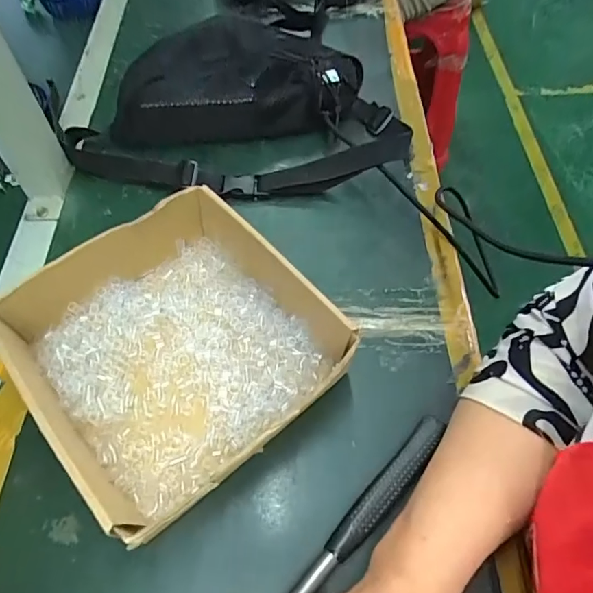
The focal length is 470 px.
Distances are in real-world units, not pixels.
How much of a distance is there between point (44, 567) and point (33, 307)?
19.2 centimetres

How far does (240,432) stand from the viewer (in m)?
0.348

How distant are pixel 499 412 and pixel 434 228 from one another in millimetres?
212

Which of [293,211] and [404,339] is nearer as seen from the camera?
[404,339]

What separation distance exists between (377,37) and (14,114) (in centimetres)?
50.1

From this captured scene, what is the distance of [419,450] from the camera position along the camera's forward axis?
13.53 inches

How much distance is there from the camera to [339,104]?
0.536 metres

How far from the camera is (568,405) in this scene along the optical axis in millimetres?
310

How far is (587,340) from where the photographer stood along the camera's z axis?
30.4 cm

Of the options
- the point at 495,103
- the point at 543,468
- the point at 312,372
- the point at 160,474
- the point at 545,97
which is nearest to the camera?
the point at 543,468

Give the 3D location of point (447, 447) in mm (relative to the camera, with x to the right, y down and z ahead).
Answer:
(105, 106, 326)

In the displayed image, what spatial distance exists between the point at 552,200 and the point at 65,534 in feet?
5.028

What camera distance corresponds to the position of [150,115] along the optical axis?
49.4 cm

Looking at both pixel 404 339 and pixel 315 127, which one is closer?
pixel 404 339

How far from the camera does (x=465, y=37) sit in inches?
47.62

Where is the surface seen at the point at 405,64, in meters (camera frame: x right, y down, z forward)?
(0.134, -0.286, 0.599)

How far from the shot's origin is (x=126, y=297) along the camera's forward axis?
0.399 metres

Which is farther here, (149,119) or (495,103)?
(495,103)

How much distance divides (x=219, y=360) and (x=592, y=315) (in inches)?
10.42

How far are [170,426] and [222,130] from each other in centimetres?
32.3

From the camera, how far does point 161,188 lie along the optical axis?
48.7cm

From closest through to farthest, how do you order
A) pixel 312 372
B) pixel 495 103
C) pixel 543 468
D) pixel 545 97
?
pixel 543 468 < pixel 312 372 < pixel 495 103 < pixel 545 97

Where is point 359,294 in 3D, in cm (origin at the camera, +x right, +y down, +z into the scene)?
(5.8, -0.2, 43.4)
